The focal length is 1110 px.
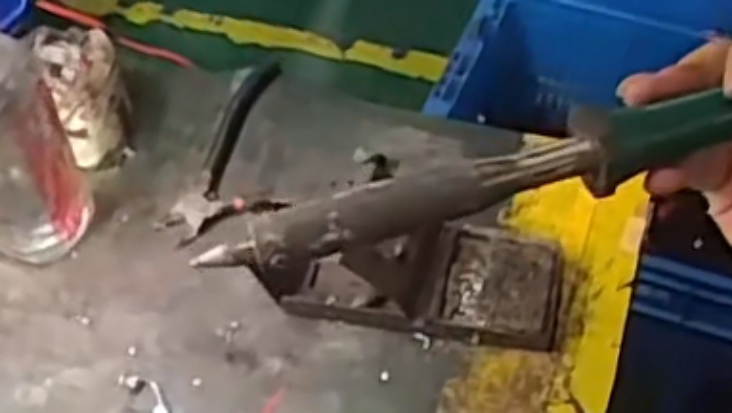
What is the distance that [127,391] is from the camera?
0.64m

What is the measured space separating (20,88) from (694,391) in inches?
34.59

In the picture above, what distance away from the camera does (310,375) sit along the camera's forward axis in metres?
0.64

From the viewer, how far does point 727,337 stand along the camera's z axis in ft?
4.03

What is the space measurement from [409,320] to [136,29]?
1375 mm

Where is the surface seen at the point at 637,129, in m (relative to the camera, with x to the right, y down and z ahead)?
(0.096, -0.027, 0.389)

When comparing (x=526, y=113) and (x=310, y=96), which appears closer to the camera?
(x=310, y=96)

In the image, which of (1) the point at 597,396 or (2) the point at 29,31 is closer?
(1) the point at 597,396

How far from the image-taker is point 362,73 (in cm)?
183.6

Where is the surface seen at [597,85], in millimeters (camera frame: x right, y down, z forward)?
(316, -166, 1510)

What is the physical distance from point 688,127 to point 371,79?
147.3cm

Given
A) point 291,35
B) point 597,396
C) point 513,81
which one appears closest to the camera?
point 597,396

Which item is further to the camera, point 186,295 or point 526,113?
point 526,113

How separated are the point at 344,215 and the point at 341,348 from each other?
11.45 inches

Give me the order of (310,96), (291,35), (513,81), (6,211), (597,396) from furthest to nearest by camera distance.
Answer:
(291,35) > (513,81) > (310,96) > (6,211) > (597,396)

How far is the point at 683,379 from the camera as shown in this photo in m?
1.24

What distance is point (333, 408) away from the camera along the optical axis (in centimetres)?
62.8

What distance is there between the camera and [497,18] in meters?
1.42

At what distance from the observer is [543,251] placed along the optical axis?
2.201 ft

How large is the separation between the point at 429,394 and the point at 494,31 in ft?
2.86

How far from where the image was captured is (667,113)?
390mm

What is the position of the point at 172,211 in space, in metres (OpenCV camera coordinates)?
(-0.125, 0.003, 0.720)

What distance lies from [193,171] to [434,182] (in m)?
0.39
